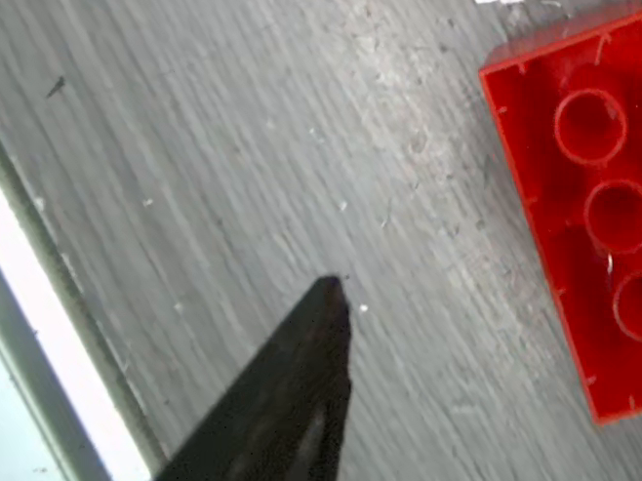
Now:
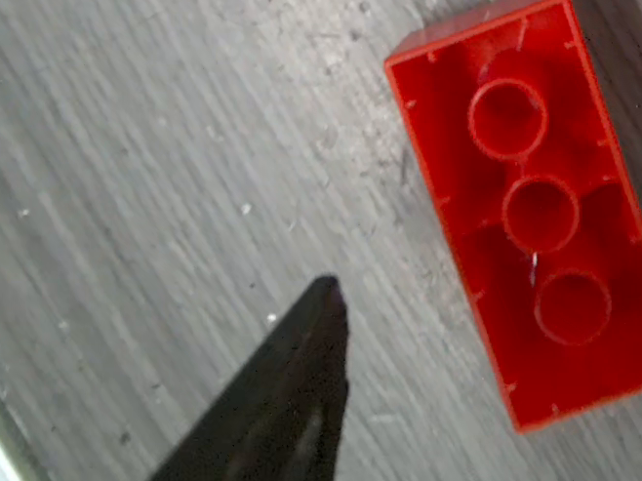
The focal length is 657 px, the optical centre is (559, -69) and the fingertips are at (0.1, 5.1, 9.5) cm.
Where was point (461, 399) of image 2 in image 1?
[537, 394]
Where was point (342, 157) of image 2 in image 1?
[431, 160]
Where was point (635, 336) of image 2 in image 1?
out of view
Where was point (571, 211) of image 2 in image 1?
out of view
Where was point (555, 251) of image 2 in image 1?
[632, 252]
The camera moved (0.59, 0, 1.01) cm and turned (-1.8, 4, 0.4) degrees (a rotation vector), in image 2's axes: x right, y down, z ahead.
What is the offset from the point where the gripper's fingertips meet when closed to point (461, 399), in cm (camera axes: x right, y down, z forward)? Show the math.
Match in image 1: (537, 394)
Lens distortion: small
Corrected for the turn = (537, 394) rotated by (1.8, -4, -0.4) degrees = (495, 366)
Disparity in x = 495 - 461 = 34 px
Pixels from centre = 495 - 559 = -64 px
Depth = (focal length * move right - pixels from centre * move ahead) / disparity = (657 * 0.59 - (-64) * 1.01) / 34 = (387.63 - (-64.64)) / 34 = 452.27 / 34 = 13.3 cm
Right of the camera ≈ -2.0 cm
Down from the camera ≈ 8.8 cm
From the fingertips = (right, down, depth) - fingertips = (-2.0, 8.8, 13.3) - (0.1, 5.1, 9.5) = (-2.1, 3.7, 3.8) cm
If I closed now, would that point be between the fingertips? no
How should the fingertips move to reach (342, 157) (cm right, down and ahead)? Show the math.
Match in image 1: (431, 160)
Lens distortion: small
Corrected for the turn = (431, 160) rotated by (1.8, -4, -0.4) degrees = (386, 142)
Disparity in x = 386 - 342 = 44 px
Pixels from centre = 386 - 559 = -173 px
Depth = (focal length * move right - pixels from centre * move ahead) / disparity = (657 * 0.59 - (-173) * 1.01) / 44 = (387.63 - (-174.73)) / 44 = 562.36 / 44 = 12.8 cm
Right of the camera ≈ -4.2 cm
Down from the camera ≈ 4.1 cm
From the fingertips = (right, down, depth) - fingertips = (-4.2, 4.1, 12.8) - (0.1, 5.1, 9.5) = (-4.3, -1.0, 3.3) cm
If I closed now, would that point be between the fingertips? no
